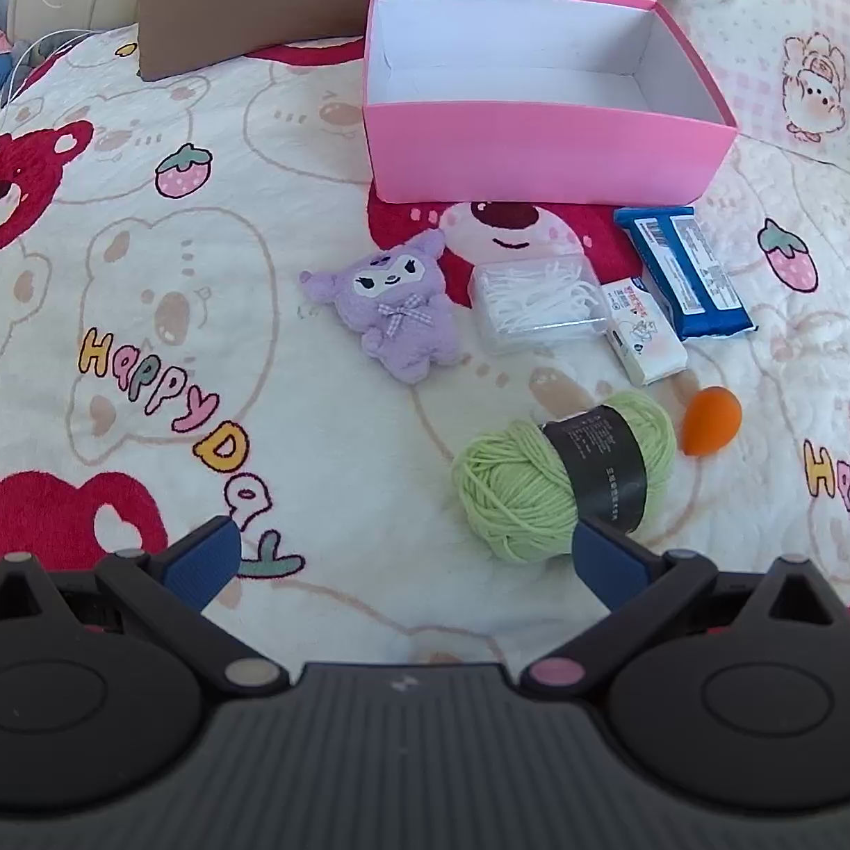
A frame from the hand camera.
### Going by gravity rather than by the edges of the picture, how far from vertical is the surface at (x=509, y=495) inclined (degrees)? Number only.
55

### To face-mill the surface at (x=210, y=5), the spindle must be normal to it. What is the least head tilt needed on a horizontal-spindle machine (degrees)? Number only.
18

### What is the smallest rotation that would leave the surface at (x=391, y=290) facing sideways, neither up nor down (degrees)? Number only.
84

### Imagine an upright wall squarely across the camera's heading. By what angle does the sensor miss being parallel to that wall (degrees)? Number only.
69

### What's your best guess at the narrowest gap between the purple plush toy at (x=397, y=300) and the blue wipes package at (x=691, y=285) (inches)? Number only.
6

